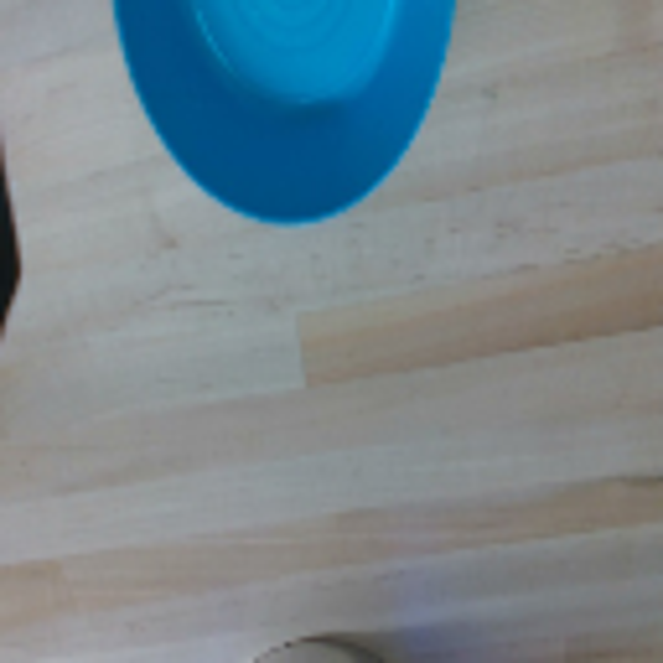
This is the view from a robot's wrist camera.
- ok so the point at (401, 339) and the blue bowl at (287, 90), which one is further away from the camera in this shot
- the point at (401, 339)
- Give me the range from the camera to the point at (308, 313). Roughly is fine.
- 320 millimeters
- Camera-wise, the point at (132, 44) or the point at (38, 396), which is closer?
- the point at (132, 44)
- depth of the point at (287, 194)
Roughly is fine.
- 253 millimeters
